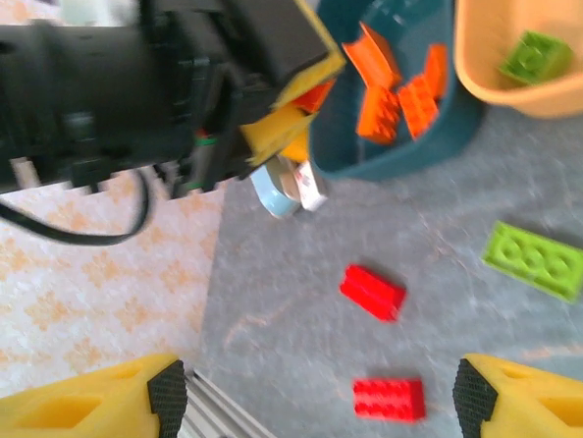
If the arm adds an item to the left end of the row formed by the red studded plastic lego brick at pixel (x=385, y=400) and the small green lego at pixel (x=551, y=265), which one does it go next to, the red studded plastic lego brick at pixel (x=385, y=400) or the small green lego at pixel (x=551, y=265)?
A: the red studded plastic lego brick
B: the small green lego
A
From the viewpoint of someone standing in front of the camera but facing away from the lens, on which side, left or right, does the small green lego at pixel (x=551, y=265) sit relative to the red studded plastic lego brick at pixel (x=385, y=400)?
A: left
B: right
B
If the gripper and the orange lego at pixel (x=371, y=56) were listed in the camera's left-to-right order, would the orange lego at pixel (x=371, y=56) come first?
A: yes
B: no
B
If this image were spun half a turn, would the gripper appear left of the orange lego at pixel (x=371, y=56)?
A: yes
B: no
B
